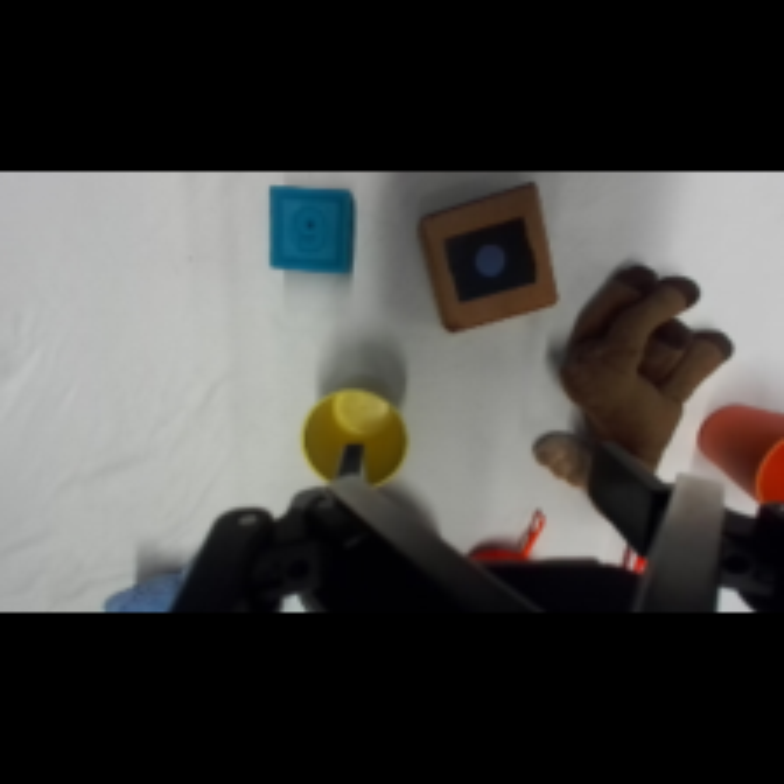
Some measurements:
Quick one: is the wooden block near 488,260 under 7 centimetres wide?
Nope

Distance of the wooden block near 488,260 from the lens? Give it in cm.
31.6 centimetres

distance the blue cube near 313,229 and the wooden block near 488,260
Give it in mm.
130 millimetres

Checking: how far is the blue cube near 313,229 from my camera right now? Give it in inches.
11.8 inches

